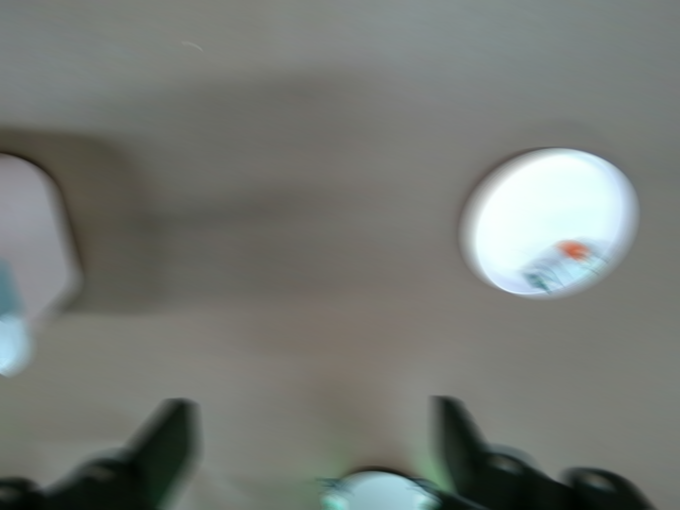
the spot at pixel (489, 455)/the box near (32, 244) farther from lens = the box near (32, 244)
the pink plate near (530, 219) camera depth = 493 millimeters
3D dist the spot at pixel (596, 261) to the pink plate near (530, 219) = 89 millimeters
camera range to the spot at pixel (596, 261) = 477 millimeters
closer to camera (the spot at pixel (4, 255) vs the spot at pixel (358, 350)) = the spot at pixel (4, 255)
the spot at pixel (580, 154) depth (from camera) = 447 millimeters
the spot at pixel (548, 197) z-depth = 479 millimeters
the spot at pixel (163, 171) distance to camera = 492 millimeters
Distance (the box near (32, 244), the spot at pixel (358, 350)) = 422 millimeters
